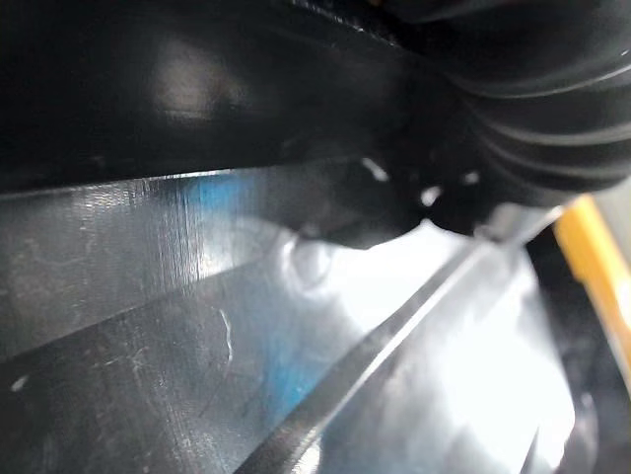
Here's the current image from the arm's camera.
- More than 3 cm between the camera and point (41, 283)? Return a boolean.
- true
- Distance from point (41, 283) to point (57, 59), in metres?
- 0.047 m
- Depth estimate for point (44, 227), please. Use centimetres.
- 6.8 cm
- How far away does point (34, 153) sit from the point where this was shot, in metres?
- 0.061 m
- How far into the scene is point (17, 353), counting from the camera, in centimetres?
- 6.3 cm
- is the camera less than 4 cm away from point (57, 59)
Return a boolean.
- false
